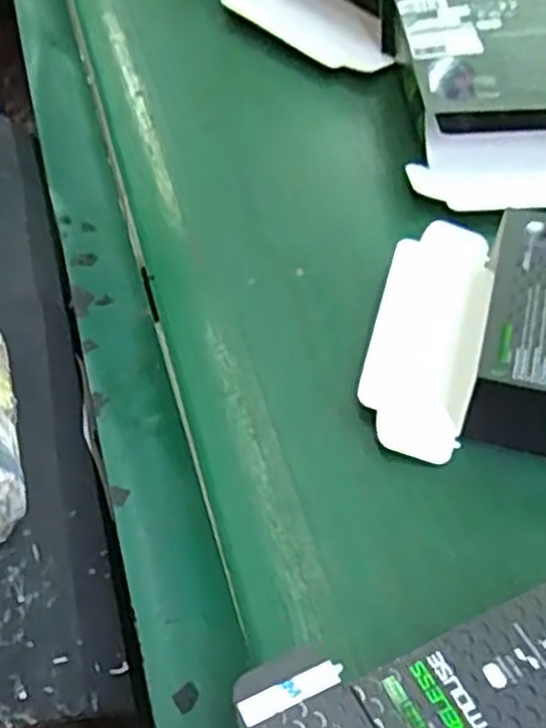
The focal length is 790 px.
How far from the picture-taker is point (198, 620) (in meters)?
0.41

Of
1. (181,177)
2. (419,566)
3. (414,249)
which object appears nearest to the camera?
(419,566)

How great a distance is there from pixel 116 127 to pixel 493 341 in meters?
0.40

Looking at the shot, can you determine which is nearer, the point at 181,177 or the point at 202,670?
the point at 202,670

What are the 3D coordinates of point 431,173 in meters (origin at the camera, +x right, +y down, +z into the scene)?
(0.126, -0.149, 0.649)

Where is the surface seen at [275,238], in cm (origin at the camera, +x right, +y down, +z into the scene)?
(0.2, -9.4, 61.6)

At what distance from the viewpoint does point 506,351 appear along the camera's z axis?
1.518 feet

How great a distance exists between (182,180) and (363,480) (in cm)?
31.3

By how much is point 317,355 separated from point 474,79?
0.28 m

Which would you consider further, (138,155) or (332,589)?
(138,155)

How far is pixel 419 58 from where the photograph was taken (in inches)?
26.43

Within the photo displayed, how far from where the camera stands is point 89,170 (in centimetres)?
66.2

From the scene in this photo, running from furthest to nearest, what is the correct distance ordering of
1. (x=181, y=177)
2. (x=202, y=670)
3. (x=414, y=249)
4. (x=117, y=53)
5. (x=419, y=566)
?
(x=117, y=53) > (x=181, y=177) > (x=414, y=249) > (x=419, y=566) > (x=202, y=670)

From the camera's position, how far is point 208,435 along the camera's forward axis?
0.49m

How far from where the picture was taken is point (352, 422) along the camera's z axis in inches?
19.32

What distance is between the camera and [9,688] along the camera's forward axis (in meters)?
0.40

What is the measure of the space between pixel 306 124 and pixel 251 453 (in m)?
0.37

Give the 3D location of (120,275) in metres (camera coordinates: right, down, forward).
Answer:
(-0.110, -0.062, 0.578)

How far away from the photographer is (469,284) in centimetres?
56.8

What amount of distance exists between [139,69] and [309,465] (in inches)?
17.73

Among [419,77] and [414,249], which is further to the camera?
[419,77]

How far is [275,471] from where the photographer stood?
474mm

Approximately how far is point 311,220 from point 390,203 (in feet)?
0.20
